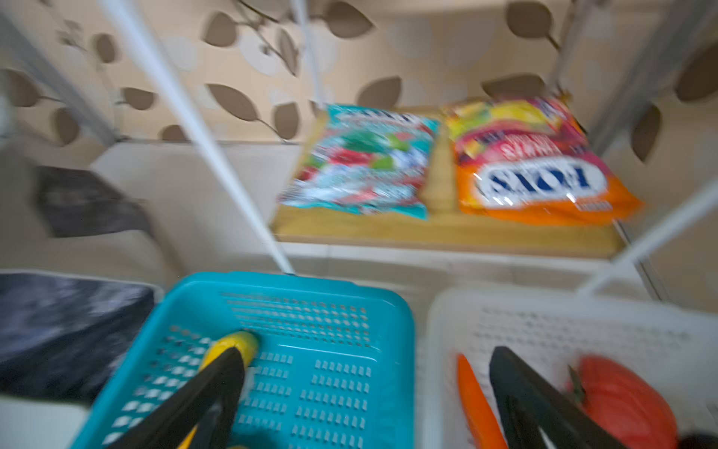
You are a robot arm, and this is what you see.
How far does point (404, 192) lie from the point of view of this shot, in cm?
20 cm
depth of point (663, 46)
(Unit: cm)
37 cm
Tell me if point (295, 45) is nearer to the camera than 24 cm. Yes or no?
No
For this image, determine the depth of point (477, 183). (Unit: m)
0.21 m
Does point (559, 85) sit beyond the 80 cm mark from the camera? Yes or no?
No
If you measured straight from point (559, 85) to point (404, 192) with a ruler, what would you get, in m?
0.45 m
